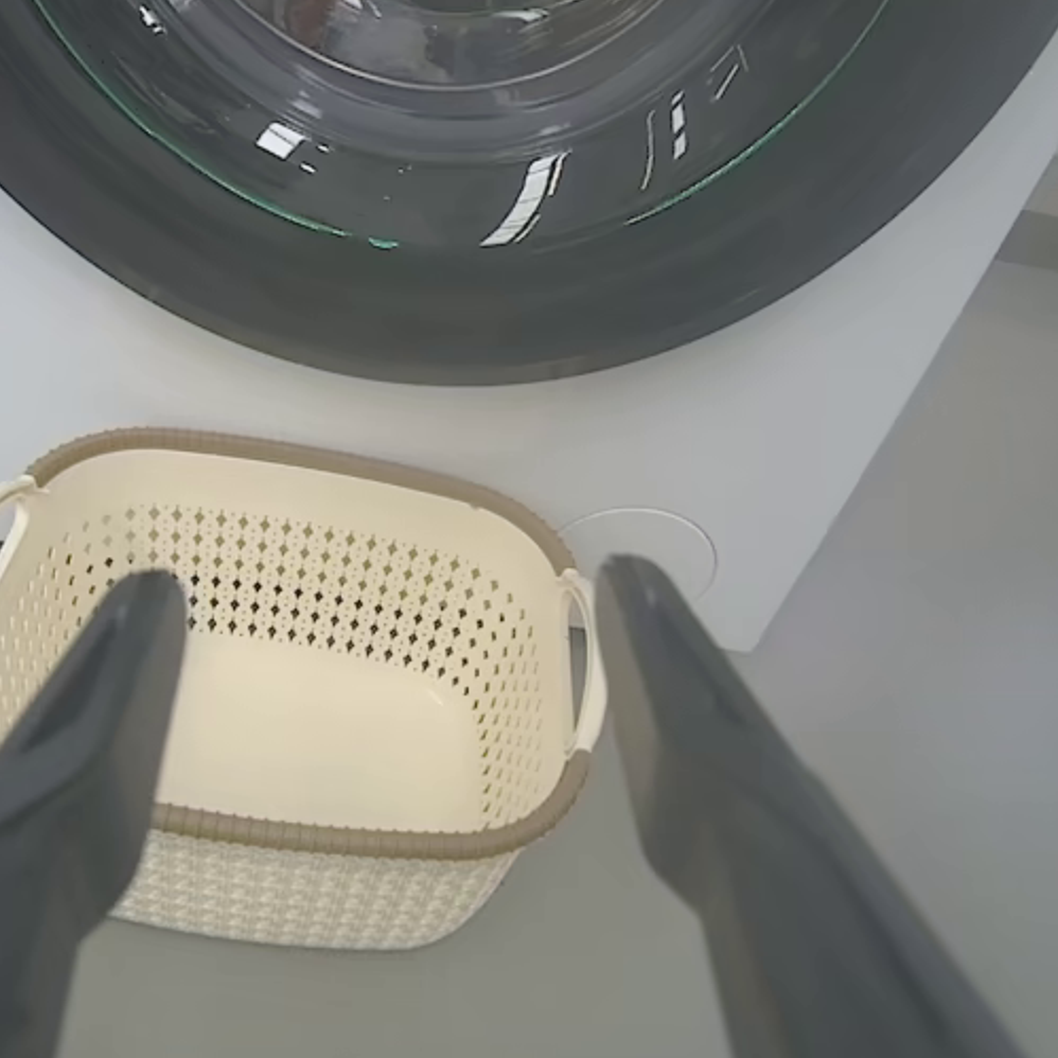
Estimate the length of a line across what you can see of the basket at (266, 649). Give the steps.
True size ≈ 23.0 cm
Opposite edges: (226, 935), (296, 448)
Size in pixels = √((296 − 226)² + (935 − 448)²) = 492 px
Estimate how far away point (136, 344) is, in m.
0.51
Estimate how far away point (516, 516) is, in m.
0.54
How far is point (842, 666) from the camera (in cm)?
67.2
